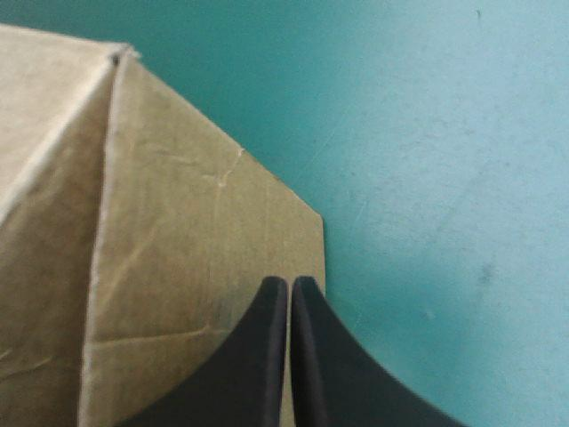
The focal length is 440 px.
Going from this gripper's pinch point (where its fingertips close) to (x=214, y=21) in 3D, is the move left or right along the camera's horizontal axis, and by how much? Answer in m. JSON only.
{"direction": "left", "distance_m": 0.048}

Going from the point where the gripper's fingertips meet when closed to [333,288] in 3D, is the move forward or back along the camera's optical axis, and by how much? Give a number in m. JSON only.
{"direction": "forward", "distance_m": 0.130}

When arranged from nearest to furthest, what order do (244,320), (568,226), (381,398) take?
(381,398)
(244,320)
(568,226)

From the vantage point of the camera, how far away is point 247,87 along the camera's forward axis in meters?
0.286

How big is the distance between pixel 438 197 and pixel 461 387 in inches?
3.88

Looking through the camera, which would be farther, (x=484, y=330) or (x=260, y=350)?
(x=484, y=330)

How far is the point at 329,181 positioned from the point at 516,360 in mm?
134

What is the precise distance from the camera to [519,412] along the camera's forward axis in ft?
0.712

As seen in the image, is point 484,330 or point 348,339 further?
point 484,330

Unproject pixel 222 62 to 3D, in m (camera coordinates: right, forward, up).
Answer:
(-0.041, 0.294, 0.087)

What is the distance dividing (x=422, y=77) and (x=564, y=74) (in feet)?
0.235

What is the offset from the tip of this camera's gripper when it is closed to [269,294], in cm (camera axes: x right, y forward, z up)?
(-0.5, -1.8, 0.8)

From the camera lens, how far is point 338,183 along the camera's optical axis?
0.261 metres

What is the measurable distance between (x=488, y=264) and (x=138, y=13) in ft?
0.926

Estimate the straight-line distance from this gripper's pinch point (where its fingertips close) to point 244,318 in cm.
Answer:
3.0

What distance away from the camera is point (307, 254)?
0.220 meters

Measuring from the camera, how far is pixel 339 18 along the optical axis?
27.6 centimetres

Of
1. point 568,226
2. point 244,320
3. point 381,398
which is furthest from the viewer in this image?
point 568,226

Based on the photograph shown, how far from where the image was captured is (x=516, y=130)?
237 millimetres

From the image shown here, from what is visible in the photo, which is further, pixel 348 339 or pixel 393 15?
pixel 393 15

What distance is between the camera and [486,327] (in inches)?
8.93

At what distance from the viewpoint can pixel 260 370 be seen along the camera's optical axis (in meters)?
0.075

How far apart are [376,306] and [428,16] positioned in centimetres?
17.1

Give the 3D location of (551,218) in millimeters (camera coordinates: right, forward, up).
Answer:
(137, 226, -13)

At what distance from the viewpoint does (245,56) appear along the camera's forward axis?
290mm

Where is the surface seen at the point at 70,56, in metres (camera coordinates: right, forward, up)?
(-0.040, 0.084, 0.026)

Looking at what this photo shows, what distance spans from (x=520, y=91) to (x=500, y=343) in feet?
0.438
